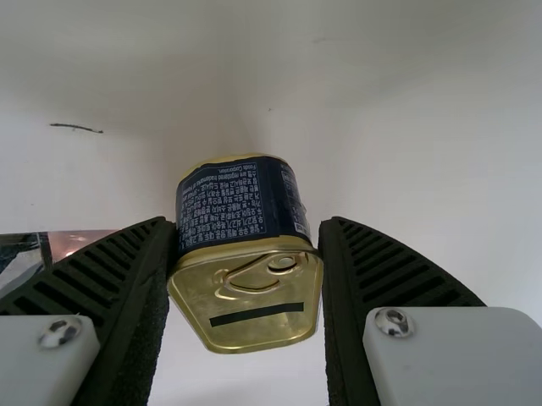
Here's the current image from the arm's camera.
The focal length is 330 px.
- camera to the gold tin at <245, 295> distance pls
- 122 mm
- Distance of the spot at <439, 29> from the lens?
- 188 mm
- distance the gold tin at <245, 295> and the spot at <353, 248>
- 45 mm
- Any idea how far the spot at <207, 289> is from the spot at <102, 220>?
- 92 mm
- Where along the depth axis is the spot at <207, 289>, counting from the camera?
- 118 mm
- what is distance of the spot at <318, 259> to the camera
- 115 mm
- i need the depth for the spot at <353, 248>
- 104 mm
- The spot at <479, 22> closer than the spot at <66, 367>?
- No
